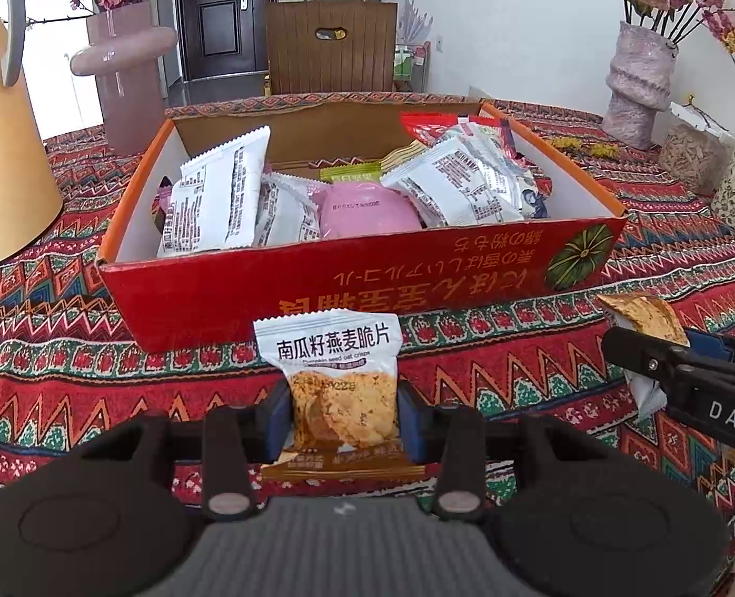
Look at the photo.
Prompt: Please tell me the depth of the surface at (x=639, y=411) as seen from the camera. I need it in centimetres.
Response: Close to 14.9 cm.

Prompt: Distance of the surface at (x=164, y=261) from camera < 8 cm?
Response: no

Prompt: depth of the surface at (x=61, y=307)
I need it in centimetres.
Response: I'd estimate 22.1 cm.

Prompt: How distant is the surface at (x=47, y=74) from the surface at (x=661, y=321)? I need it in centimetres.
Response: It comes to 308.2 cm.

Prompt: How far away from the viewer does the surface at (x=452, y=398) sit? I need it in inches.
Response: Its depth is about 7.9 in.

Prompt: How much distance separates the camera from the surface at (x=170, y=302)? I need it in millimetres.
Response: 180 mm or so.

